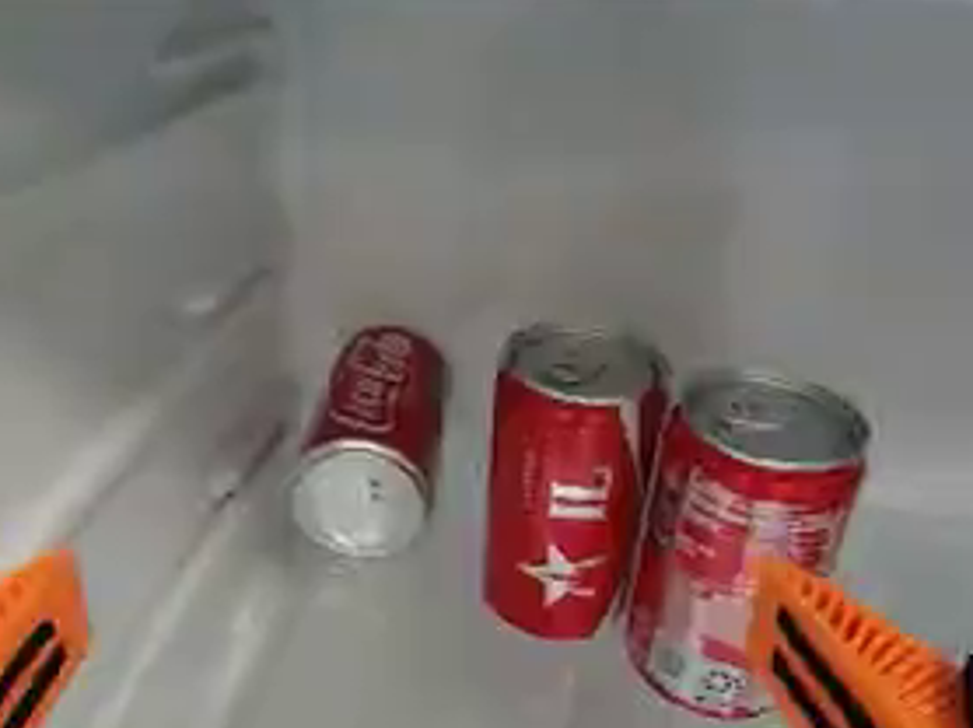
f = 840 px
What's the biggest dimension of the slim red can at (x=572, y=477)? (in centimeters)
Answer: 10.8 cm
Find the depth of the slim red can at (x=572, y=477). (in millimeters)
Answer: 262 mm
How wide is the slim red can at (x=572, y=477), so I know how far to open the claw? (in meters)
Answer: 0.050 m
